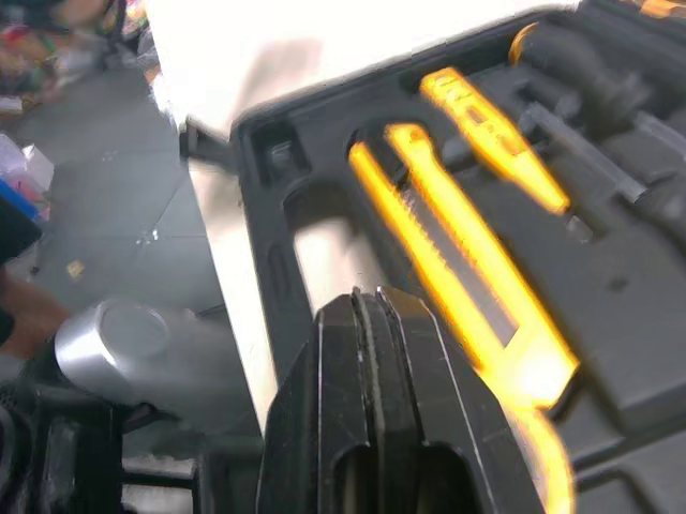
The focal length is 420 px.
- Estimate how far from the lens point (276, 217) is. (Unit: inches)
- 6.6 in, roughly.
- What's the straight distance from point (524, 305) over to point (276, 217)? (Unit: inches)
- Approximately 3.8 in.
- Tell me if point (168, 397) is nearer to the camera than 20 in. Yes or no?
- Yes.
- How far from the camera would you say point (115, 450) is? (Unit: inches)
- Depth: 11.6 in.
